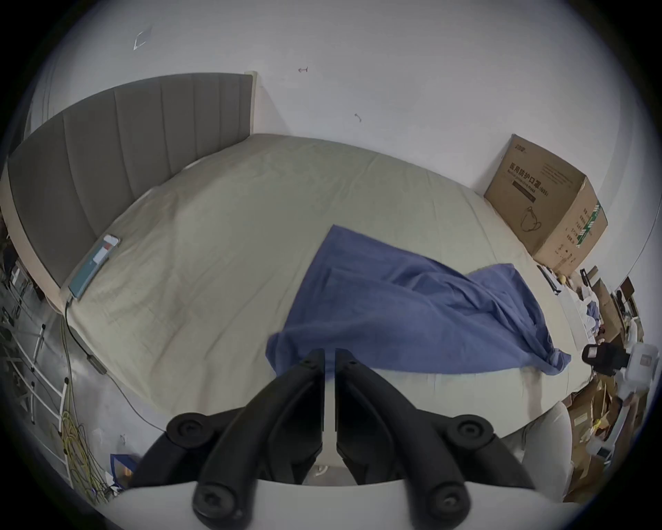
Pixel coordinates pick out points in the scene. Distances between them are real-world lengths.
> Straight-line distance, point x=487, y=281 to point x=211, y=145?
about 39.8 in
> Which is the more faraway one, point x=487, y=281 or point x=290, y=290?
point x=487, y=281
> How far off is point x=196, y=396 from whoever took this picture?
about 5.7 in
